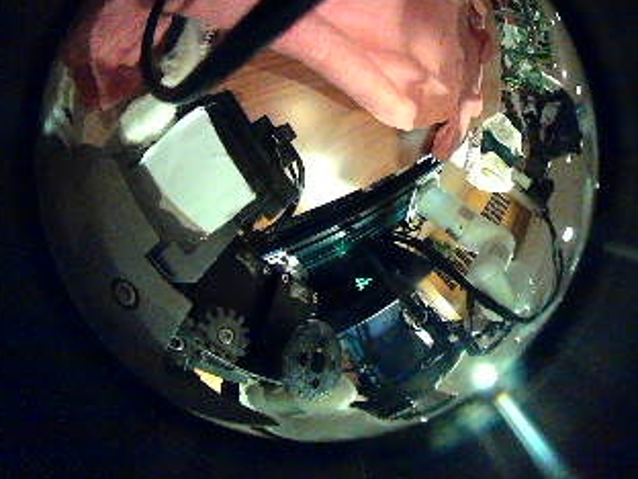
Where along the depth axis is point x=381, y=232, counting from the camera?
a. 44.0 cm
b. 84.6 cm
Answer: a
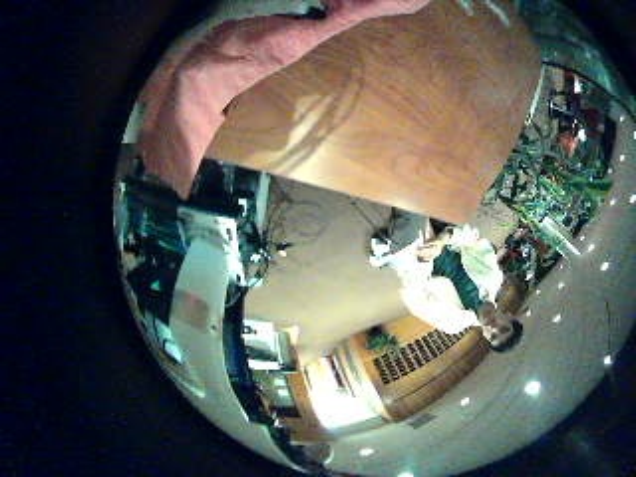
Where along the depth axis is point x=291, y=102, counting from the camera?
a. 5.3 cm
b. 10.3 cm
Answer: b
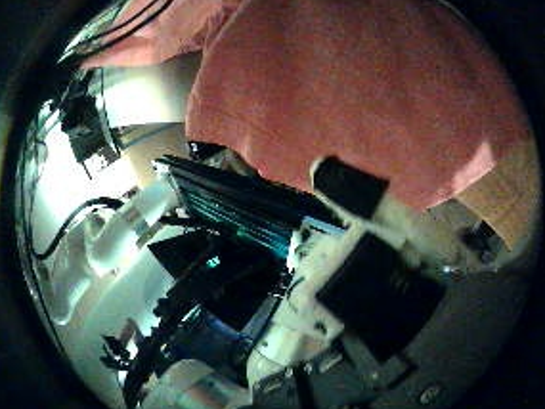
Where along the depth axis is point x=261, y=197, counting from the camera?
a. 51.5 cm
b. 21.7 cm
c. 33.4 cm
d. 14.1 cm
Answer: b
